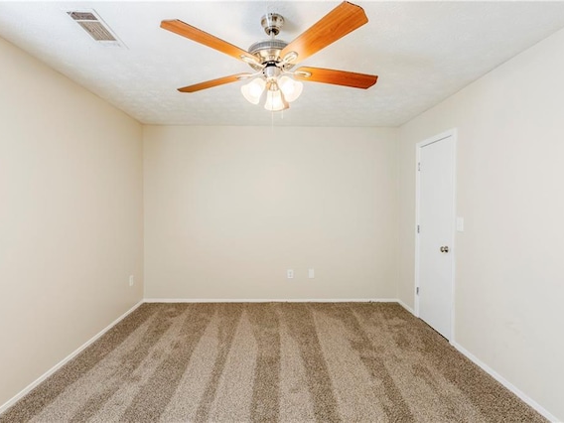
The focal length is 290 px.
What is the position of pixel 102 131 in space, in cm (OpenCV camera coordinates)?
(-185, -83, 293)

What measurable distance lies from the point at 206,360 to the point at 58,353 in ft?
3.93

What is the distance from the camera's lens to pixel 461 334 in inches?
106

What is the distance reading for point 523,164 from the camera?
205cm

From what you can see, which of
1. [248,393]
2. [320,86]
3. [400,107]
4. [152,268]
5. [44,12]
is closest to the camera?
[44,12]

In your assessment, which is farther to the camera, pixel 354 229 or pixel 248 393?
pixel 354 229

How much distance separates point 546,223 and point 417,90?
151 cm

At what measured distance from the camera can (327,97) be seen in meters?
2.83

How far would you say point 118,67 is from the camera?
218 cm

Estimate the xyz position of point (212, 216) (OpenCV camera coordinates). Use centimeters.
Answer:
(-95, 7, 393)

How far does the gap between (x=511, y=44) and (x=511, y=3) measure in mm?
493

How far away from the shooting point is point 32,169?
206 cm

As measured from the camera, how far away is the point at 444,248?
2937mm

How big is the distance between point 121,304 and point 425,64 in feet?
12.7

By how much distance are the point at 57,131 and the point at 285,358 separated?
269 centimetres

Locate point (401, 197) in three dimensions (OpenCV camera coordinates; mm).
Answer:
(1607, -195, 3927)

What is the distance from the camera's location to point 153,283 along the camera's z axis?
154 inches

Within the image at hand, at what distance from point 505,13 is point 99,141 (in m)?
3.35

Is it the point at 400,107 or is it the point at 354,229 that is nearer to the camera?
the point at 400,107

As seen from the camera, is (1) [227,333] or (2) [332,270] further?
(2) [332,270]

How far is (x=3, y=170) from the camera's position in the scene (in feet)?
5.99

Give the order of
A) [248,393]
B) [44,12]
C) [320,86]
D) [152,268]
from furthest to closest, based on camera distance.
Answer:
[152,268], [320,86], [248,393], [44,12]

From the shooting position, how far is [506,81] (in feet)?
7.14
